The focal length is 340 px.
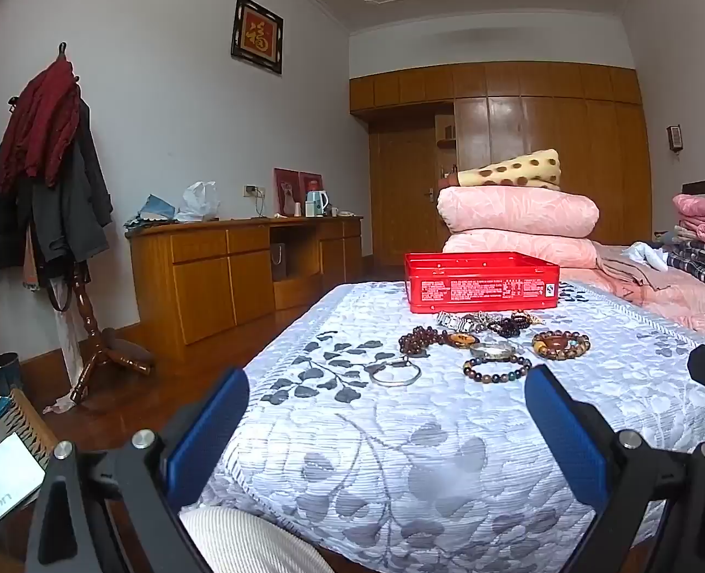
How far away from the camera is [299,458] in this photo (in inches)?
7.98

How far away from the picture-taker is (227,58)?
6.749ft

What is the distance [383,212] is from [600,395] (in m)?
4.475

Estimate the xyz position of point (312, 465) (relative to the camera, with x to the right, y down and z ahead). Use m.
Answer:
(-0.029, 0.118, 0.200)

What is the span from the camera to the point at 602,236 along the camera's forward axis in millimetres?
2872

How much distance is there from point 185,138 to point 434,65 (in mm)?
3034

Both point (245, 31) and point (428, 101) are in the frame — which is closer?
point (245, 31)

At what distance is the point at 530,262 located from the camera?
0.581 m

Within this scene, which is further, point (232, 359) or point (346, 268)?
point (346, 268)

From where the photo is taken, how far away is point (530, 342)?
345 millimetres

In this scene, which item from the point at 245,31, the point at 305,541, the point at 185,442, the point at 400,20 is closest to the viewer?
the point at 185,442

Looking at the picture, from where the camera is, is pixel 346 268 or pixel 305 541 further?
pixel 346 268

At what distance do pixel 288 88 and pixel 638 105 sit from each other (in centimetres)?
385.8

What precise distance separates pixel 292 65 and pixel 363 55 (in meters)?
1.468

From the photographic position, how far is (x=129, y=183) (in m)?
1.573

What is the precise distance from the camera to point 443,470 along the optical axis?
18.2 centimetres

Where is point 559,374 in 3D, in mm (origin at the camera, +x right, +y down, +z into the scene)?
(186, 83, 258)

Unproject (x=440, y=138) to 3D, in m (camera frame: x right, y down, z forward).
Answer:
(1.031, -1.777, 3.664)

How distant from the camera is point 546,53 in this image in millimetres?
2700

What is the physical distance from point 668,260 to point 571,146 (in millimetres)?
2498

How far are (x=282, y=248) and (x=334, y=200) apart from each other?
160.4 cm

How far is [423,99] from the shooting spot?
3486 millimetres

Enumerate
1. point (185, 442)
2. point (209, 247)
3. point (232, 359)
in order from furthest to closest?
point (209, 247), point (232, 359), point (185, 442)
